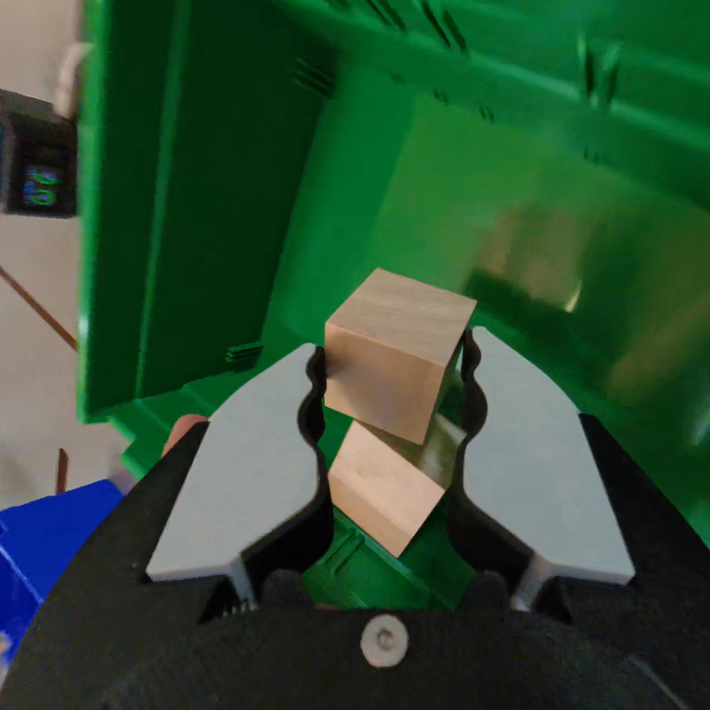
The scene depth at the surface at (393, 559) is 18.5 centimetres.
Looking at the surface at (411, 77) and the surface at (111, 515), the one further back is the surface at (411, 77).
The surface at (111, 515) lies at a distance from the surface at (411, 77) of about 18.9 centimetres.
Taking depth into account, the surface at (190, 330) and the surface at (169, 33) are 12.8 centimetres apart.
Measured from the camera, the surface at (55, 542) is 37.4 centimetres away.
